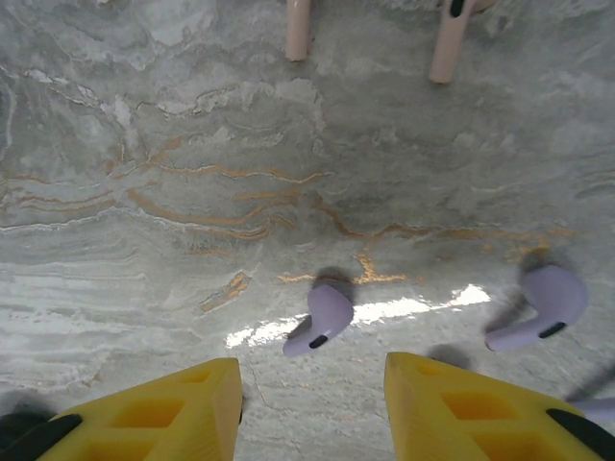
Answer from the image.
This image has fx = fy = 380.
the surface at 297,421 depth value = 6 inches
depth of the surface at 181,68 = 5 inches
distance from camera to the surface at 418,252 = 5 inches
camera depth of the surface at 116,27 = 5 inches
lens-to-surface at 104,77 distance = 5 inches
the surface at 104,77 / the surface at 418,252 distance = 5 inches
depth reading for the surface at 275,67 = 4 inches
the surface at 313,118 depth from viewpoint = 4 inches
